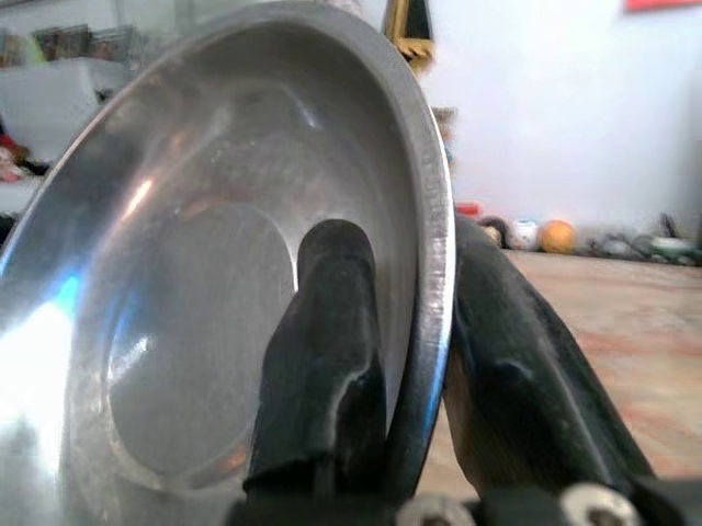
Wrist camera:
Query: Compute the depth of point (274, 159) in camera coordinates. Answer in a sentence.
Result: The distance between the camera and point (274, 159) comes out to 14.6 cm.
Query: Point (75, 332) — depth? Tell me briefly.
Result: The camera sees point (75, 332) at a depth of 17.4 cm.
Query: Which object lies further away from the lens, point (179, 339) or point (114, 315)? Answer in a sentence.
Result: Comparing point (114, 315) and point (179, 339), the more distant object is point (114, 315).
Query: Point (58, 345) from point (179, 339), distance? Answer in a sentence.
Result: The vector from point (58, 345) to point (179, 339) has a length of 6.2 cm.
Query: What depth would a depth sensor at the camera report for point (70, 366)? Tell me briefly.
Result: The distance between the lens and point (70, 366) is 17.0 cm.
